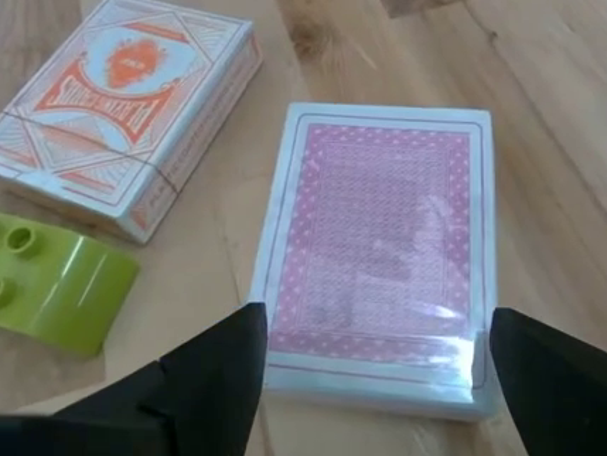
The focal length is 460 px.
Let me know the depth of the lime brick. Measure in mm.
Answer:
Roughly 131 millimeters.
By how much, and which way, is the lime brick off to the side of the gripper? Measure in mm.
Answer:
It's 100 millimeters left.
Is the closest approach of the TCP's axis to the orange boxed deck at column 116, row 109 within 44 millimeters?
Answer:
No
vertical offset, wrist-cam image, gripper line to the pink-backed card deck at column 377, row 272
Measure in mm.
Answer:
Target offset 5 millimeters up.
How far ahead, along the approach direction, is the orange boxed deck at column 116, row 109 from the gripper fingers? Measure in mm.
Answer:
About 69 millimeters along the axis.
